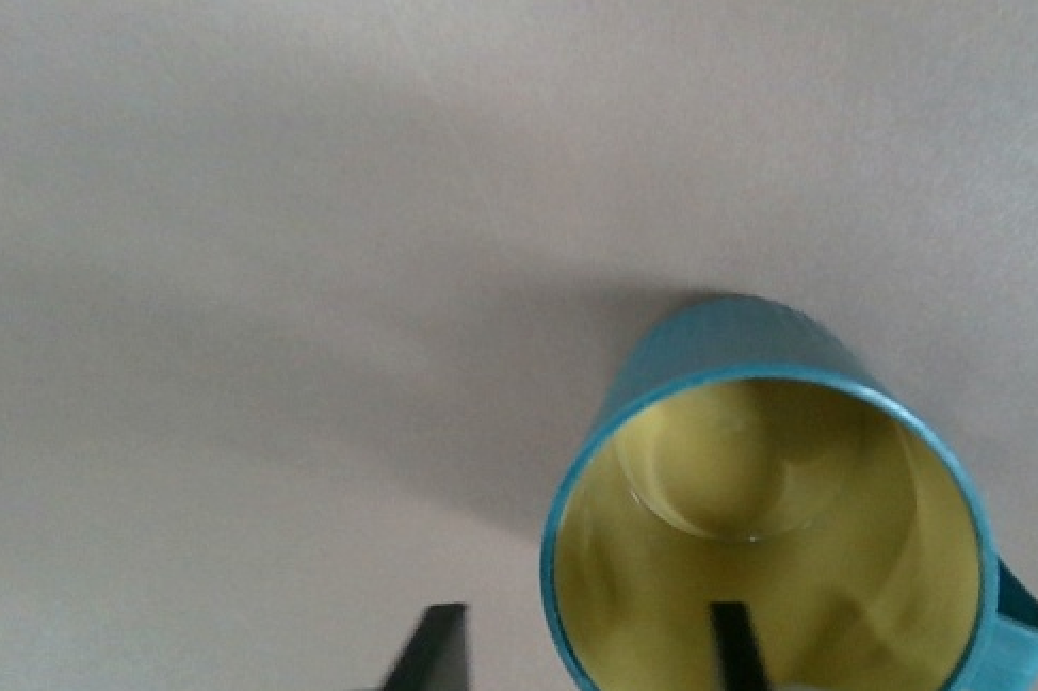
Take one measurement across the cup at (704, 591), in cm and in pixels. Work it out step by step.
Physical size ~ 8.0 cm
Opposite edges: (569, 672), (948, 446)
Size in pixels = sqrt((948 - 569)**2 + (672 - 446)**2) = 441 px
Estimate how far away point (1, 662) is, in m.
0.270
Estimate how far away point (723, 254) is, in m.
0.232
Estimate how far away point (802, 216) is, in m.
0.229
